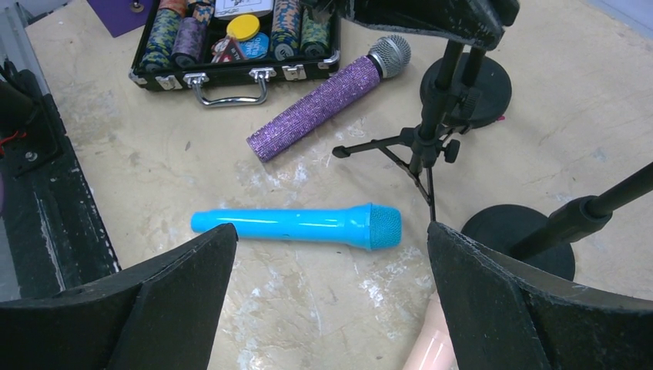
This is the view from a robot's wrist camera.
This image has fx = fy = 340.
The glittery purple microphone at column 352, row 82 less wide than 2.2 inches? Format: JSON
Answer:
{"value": true}
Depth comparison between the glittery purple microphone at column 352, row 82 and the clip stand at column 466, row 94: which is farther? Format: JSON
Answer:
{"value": "glittery purple microphone"}
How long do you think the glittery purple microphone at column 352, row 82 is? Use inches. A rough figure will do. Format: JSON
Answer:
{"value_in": 9}
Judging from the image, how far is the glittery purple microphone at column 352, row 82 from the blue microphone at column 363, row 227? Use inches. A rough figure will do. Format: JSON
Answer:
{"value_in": 7}
